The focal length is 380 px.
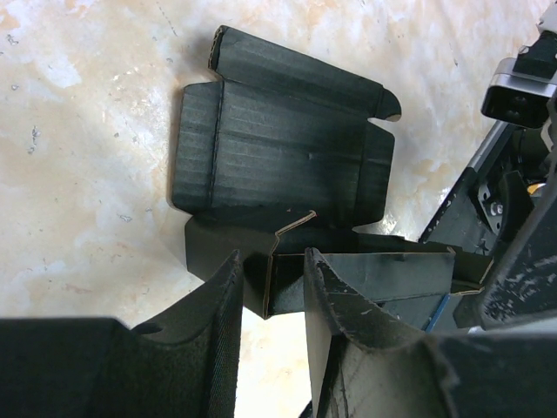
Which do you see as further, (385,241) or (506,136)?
(506,136)

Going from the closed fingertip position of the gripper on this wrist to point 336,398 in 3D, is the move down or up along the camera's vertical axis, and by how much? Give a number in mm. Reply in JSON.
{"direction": "down", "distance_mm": 17}

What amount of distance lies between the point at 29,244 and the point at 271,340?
146 millimetres

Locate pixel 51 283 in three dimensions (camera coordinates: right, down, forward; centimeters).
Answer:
(-10.2, 3.3, 16.7)

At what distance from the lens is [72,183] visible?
169 mm

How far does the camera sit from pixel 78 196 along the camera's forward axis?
171mm

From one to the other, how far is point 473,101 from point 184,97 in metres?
0.290

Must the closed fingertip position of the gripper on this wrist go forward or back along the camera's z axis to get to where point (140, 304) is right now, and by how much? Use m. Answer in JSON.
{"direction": "forward", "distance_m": 0.041}

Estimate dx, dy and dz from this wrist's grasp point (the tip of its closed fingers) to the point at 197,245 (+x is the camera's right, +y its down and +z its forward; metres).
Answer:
(-0.040, -0.001, 0.040)

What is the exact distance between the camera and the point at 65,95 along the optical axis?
166 millimetres

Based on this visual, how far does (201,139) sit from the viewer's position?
20.3cm

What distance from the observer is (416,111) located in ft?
1.019

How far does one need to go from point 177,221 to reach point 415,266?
0.126m

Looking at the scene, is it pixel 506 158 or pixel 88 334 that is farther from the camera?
pixel 506 158

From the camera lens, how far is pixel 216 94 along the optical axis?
0.675 feet

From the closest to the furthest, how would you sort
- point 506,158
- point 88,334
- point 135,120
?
point 88,334 < point 135,120 < point 506,158

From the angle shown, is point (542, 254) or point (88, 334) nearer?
point (88, 334)

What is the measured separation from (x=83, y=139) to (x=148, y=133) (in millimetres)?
30

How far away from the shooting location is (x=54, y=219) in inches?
6.54

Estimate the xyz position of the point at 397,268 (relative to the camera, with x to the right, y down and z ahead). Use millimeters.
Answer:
(58, 29, 185)

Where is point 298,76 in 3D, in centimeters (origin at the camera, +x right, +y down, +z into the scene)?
(1.2, -8.0, 22.7)

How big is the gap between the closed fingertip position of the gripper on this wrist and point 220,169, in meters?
0.081

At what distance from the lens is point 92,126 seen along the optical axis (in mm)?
173

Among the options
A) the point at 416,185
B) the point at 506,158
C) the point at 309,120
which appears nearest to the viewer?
the point at 309,120

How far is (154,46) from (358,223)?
0.172m

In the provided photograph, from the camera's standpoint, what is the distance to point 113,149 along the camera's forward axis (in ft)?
0.587
